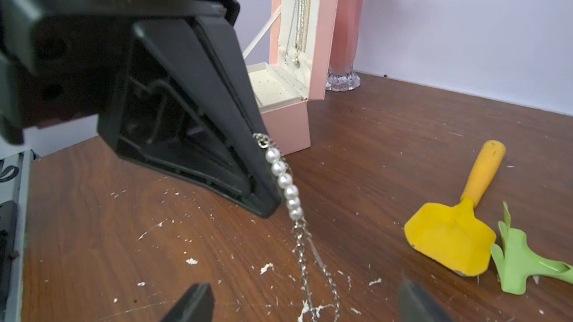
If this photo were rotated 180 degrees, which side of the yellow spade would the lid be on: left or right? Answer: Right.
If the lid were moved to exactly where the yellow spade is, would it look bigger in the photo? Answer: Yes.
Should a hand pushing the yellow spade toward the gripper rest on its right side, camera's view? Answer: Yes.
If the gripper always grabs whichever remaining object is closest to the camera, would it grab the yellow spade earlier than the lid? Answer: Yes.
